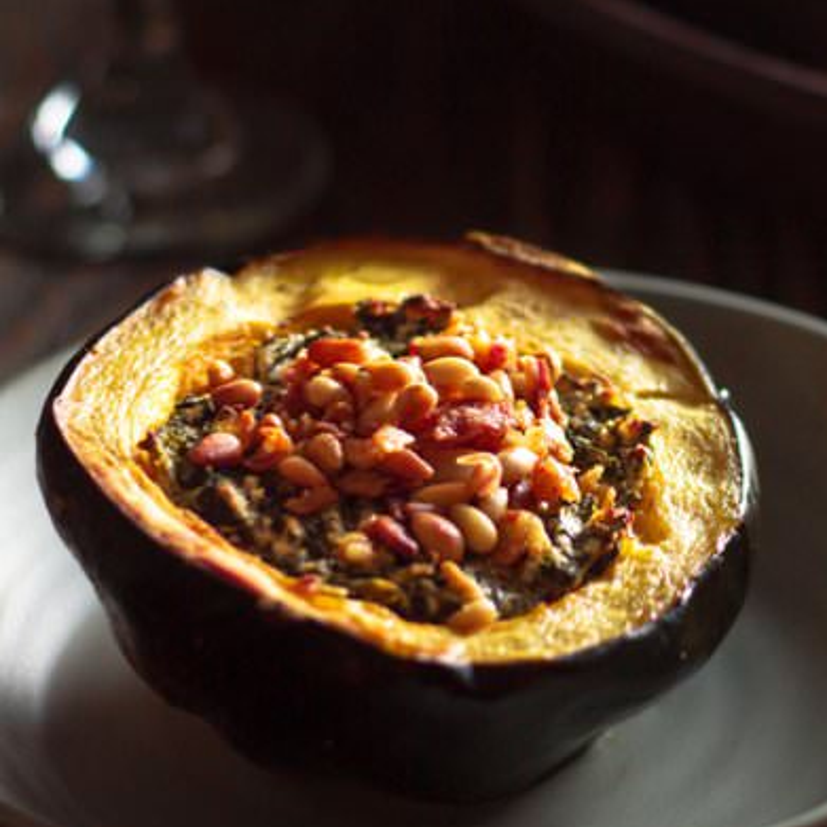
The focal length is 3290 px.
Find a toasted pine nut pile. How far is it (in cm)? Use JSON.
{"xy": [411, 464], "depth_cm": 54.8}
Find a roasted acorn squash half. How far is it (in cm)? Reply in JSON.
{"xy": [400, 508], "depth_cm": 54.4}
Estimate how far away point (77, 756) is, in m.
0.560
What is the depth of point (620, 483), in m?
0.563
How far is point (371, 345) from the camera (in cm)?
57.9
